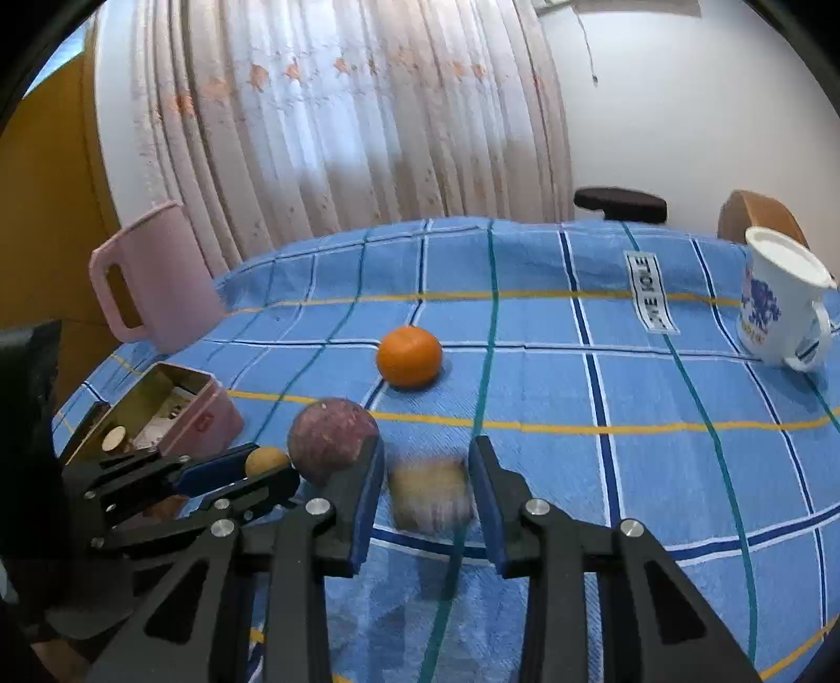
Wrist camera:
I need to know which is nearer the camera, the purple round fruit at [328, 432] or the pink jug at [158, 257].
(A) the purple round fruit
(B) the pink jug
A
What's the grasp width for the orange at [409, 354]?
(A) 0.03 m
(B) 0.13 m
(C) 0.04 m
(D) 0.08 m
C
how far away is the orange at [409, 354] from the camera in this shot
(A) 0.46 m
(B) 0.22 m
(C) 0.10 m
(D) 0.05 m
B
